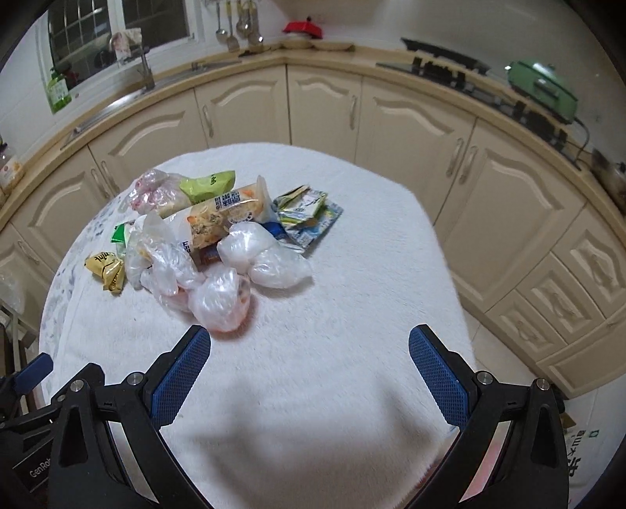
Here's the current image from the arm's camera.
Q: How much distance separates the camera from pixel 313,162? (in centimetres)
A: ~33.4 centimetres
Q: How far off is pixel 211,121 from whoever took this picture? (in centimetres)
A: ~78.3 centimetres
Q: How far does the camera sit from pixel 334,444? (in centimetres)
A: ~13.3 centimetres
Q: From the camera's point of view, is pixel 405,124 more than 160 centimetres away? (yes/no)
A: no
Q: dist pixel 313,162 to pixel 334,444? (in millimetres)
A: ~338 millimetres
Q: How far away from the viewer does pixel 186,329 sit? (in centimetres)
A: ~19.1 centimetres
